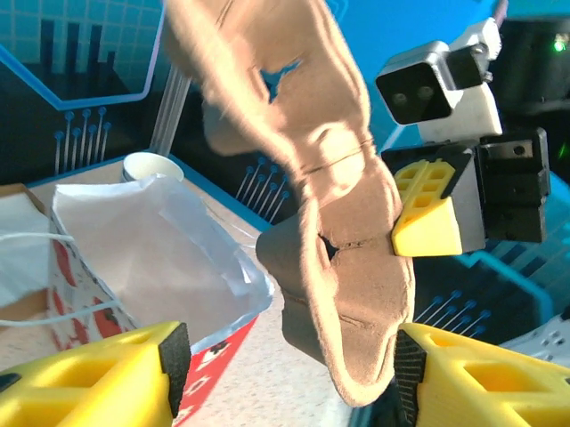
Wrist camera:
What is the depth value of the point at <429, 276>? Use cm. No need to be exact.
77 centimetres.
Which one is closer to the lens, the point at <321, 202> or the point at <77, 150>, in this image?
The point at <321, 202>.
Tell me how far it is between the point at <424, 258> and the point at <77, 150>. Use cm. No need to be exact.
78 centimetres.
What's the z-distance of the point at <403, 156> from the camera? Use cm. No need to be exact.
25 centimetres.
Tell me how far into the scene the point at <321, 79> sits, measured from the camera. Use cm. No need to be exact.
18 centimetres.
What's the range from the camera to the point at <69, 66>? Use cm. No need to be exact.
59 centimetres.
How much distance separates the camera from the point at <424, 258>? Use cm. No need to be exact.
76 centimetres.
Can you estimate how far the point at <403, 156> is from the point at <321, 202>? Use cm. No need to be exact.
13 centimetres.
